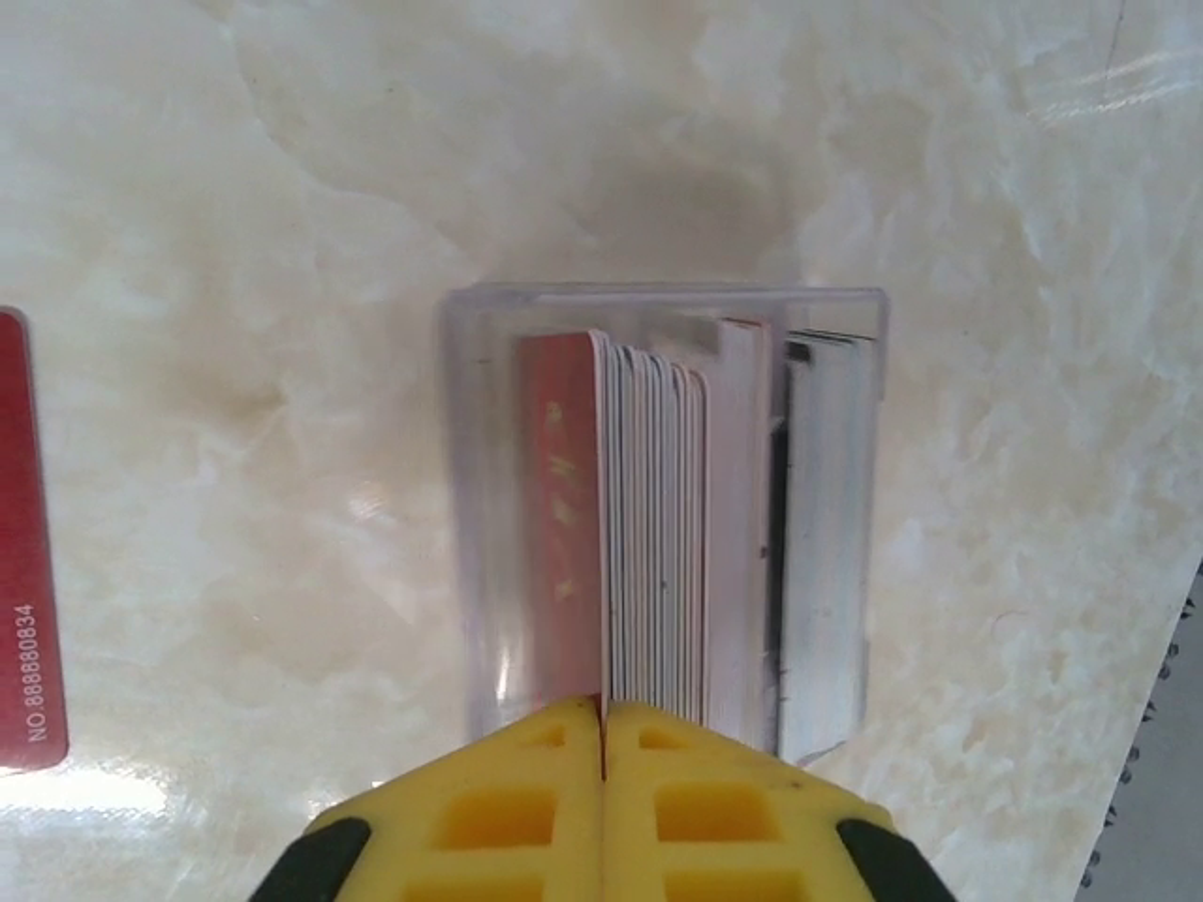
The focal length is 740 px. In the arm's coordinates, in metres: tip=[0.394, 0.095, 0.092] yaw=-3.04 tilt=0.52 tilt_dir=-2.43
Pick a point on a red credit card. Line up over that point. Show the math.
Red credit card: at (31, 666)
Going straight down, the gripper lands at: (443, 560)
Error right in the picture ≈ -0.078 m
Error up in the picture ≈ -0.010 m
Picture right, in the arm's axes = (cos(yaw), sin(yaw)) = (cos(-3.04), sin(-3.04)) = (-0.995, -0.101)
Picture up, in the arm's axes = (-sin(yaw), cos(yaw)) = (0.101, -0.995)
Move = error right * picture right + error up * picture up = -0.078 * (-0.995, -0.101) + (-0.010) * (0.101, -0.995) = (0.077, 0.018) m
Goal = tip + move = (0.394, 0.095) + (0.077, 0.018) = (0.471, 0.113) m
Distance to move = sqrt(0.077^2 + 0.018^2) = 0.079 m
Lined up before moving (within 0.02 m)? 0.079 >= 0.02, so no
